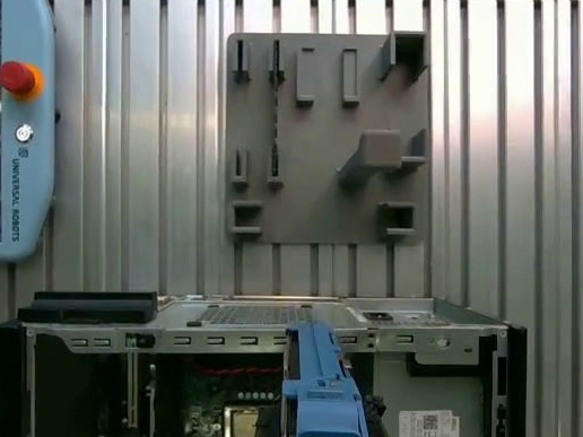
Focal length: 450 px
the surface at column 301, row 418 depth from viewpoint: 5 in
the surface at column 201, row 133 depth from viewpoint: 18 in
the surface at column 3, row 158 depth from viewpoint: 17 in
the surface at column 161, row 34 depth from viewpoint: 19 in
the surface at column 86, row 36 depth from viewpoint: 19 in
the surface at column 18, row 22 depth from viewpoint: 17 in
